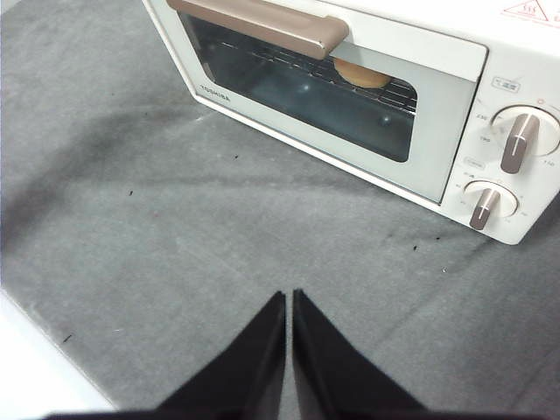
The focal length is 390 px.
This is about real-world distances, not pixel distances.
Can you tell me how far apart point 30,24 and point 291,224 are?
0.619 meters

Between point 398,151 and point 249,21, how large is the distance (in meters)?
0.149

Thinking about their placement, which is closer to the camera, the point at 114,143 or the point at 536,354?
the point at 536,354

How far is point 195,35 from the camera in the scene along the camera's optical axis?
38.3cm

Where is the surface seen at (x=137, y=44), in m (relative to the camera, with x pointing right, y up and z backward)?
(-0.221, 0.244, -0.588)

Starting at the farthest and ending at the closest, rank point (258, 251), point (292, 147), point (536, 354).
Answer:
point (292, 147)
point (258, 251)
point (536, 354)

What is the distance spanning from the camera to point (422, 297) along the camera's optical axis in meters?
0.337

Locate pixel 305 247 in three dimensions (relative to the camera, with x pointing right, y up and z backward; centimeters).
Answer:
(1.8, -3.7, -37.9)

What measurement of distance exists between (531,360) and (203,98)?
408 mm

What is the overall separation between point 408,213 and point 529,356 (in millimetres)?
149

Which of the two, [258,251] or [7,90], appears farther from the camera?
[7,90]

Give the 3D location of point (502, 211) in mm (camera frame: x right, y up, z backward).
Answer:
(155, -2, -286)

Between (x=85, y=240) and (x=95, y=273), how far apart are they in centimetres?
4.5

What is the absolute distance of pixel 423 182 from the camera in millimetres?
327

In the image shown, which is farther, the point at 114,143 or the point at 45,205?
the point at 114,143

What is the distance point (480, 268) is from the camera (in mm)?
341

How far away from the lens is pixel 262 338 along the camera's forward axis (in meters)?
0.091

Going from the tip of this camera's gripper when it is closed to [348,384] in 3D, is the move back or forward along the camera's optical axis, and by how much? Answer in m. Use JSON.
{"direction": "back", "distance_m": 0.050}

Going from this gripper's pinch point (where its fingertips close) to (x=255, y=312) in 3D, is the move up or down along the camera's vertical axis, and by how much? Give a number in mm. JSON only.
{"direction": "down", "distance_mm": 64}

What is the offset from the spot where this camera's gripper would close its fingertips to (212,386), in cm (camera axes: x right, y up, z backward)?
(-1.5, -0.3, 5.0)

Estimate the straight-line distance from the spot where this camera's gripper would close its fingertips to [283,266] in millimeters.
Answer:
252

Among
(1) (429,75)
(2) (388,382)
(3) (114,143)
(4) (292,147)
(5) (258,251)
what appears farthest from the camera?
(3) (114,143)

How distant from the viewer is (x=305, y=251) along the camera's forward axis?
0.377m

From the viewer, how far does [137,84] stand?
0.542 metres

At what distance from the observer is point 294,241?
0.385 meters

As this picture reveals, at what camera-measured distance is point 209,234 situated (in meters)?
0.404

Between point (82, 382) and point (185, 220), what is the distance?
6.82 inches
